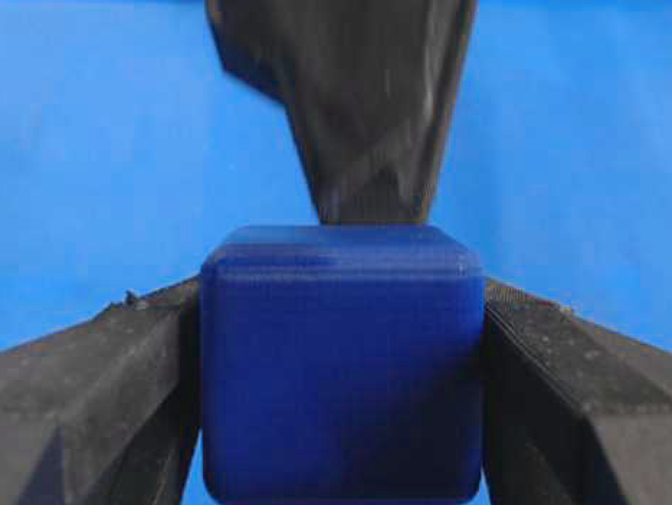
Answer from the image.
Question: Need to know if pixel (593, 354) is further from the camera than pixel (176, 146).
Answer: no

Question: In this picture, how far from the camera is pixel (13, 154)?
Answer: 0.485 metres

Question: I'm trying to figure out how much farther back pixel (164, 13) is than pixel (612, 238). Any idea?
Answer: 0.078 metres

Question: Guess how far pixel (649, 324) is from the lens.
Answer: 0.449 metres

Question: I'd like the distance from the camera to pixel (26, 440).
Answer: 0.091 metres

